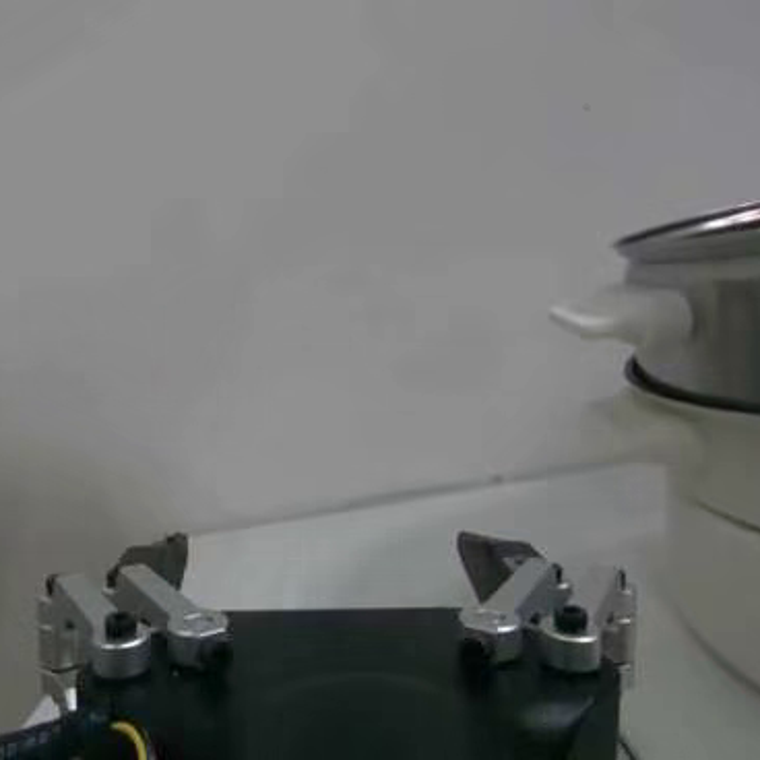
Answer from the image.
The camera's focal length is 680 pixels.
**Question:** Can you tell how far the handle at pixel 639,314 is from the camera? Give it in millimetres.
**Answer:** 304 millimetres.

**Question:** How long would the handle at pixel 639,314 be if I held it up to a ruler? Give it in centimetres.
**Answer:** 6.8 centimetres.

